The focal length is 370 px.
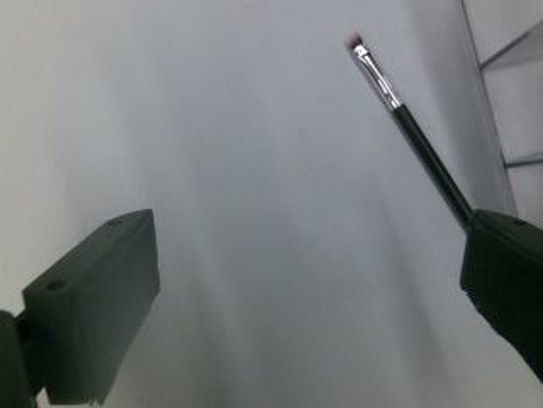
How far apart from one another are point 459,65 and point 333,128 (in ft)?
0.189

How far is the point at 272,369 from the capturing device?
16.3 cm

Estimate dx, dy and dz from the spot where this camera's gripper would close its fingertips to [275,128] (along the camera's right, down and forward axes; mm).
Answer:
(-9, -39, 46)

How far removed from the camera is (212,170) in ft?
0.531

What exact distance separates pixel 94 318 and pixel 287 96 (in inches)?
4.71

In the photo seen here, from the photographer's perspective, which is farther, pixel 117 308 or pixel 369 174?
pixel 369 174

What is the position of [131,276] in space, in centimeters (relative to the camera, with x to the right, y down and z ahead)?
(-3.0, 1.6, 8.1)

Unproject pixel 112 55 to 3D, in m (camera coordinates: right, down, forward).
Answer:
(-0.071, -0.066, 0.164)

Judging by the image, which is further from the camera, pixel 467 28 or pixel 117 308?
pixel 467 28

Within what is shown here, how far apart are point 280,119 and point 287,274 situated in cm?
6.7

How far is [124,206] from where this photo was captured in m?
0.167

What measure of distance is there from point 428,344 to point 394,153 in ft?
0.270

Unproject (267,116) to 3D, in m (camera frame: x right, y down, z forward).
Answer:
(-0.002, -0.038, 0.159)

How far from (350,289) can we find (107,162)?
12.1 centimetres

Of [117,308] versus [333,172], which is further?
[333,172]

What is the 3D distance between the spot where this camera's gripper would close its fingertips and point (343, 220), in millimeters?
49

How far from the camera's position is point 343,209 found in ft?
0.516

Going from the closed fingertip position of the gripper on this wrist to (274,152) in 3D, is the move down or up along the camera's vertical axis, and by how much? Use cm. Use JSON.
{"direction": "up", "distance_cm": 2.9}

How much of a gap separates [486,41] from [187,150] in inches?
5.19

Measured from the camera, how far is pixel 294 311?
0.161 meters

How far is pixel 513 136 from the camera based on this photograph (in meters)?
0.148

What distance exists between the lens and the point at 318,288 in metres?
0.159

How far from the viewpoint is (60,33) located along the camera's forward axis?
16.6 cm

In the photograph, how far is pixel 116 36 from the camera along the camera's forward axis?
0.538 feet

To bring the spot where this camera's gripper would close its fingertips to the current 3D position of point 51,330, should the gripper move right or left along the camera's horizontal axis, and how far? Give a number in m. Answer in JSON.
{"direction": "left", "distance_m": 0.047}
